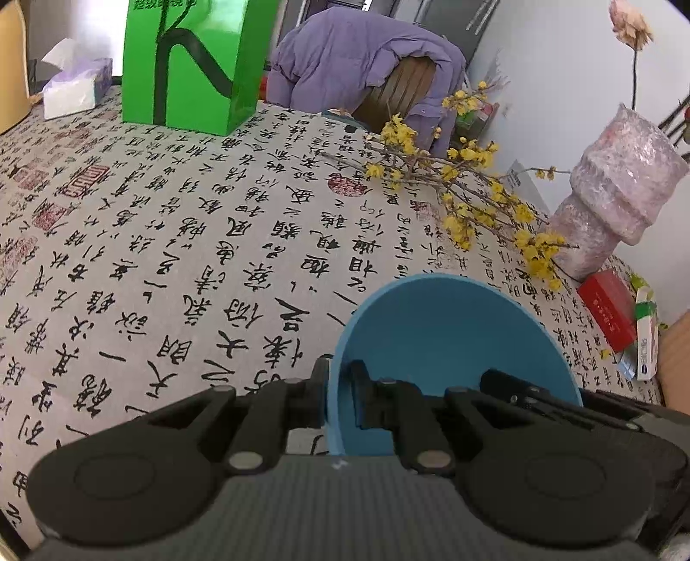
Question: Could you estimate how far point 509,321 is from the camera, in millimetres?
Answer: 180 mm

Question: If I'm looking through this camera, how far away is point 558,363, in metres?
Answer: 0.162 m

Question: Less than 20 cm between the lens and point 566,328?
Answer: no

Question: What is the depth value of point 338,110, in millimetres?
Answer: 813 mm

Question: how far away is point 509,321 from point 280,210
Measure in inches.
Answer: 8.5 in

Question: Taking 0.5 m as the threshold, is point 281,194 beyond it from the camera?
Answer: no

